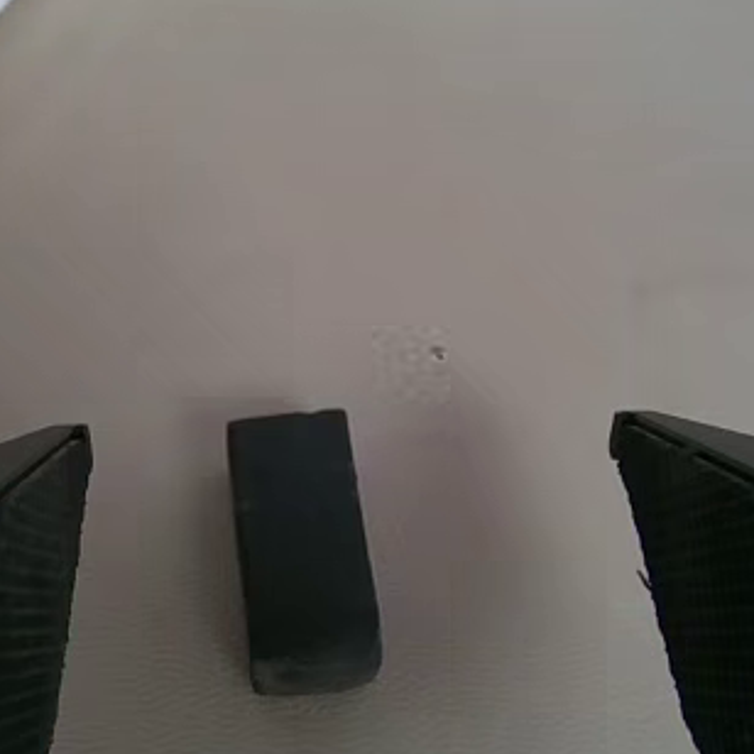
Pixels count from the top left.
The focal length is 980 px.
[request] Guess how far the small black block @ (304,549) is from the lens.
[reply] The range from the camera to the small black block @ (304,549) is 11.7 centimetres.
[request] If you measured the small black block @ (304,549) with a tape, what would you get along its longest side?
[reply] The longest measurement of the small black block @ (304,549) is around 3.4 centimetres.
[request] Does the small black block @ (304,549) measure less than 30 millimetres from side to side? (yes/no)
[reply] Yes.
